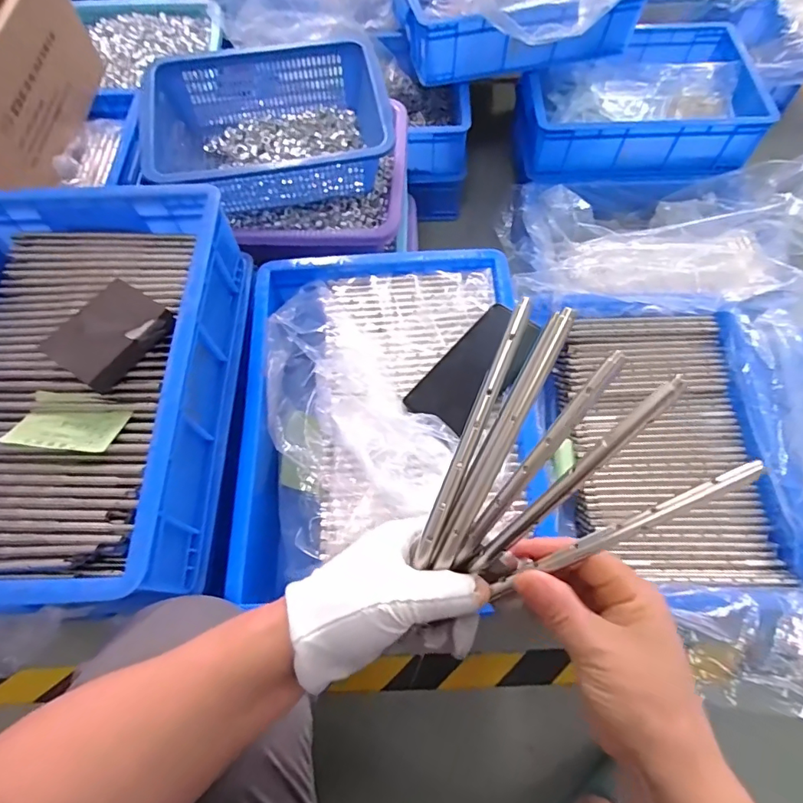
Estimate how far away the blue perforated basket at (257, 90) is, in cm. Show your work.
Opposite edges: (140, 142), (392, 112)
Physical size ≈ 34.9 cm
Size in the image = √((392 - 140)² + (142 - 112)²) = 254 px
Focal length ≈ 480 px
Depth = focal length · physical size / size in the image = 480 · 34.9 / 254 = 66.0 cm
